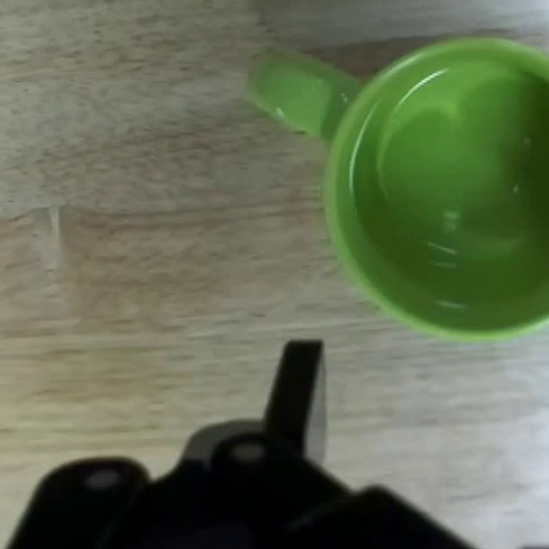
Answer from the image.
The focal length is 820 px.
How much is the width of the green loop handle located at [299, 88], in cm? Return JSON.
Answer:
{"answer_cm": 2.1}
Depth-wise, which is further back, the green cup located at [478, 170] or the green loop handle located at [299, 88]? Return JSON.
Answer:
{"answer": "green cup"}
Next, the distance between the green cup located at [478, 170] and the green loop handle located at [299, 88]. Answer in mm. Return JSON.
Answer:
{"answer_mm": 77}
